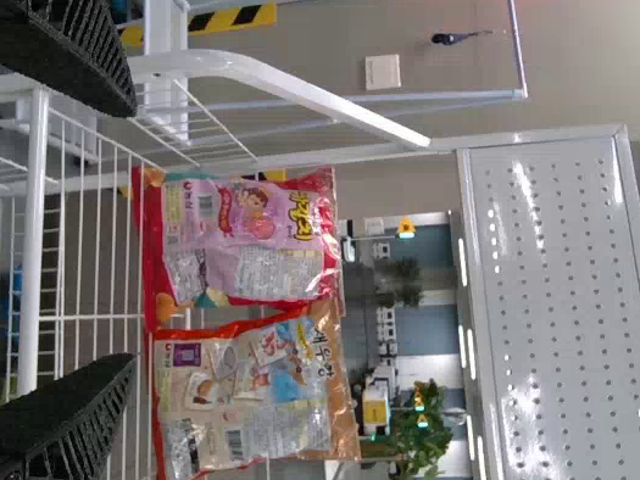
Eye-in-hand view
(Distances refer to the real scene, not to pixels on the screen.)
The direct distance between the spot at (316, 339) and the spot at (229, 16) works out to 1631 millimeters.
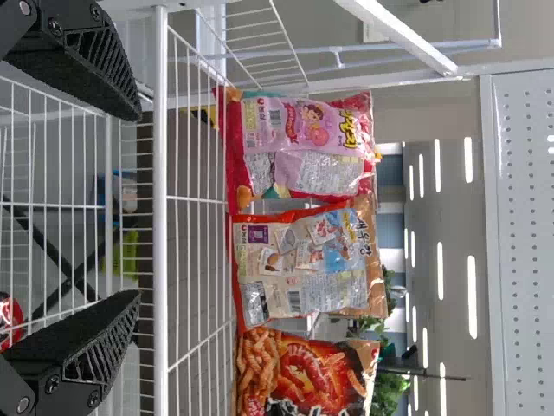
The direct distance between the spot at (538, 100) and the spot at (518, 230) works out to 178 millimeters.
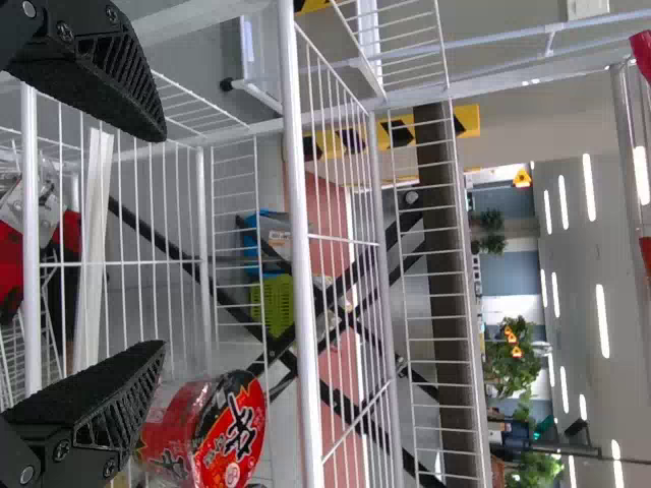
The direct distance between the spot at (278, 120) and the spot at (487, 86) works out to 270 millimeters.
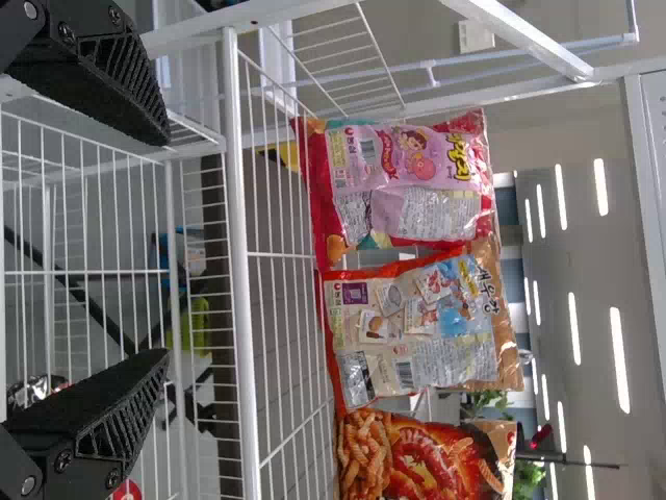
The direct distance between the spot at (456, 286) and the spot at (521, 142) works out to 1325 millimeters.
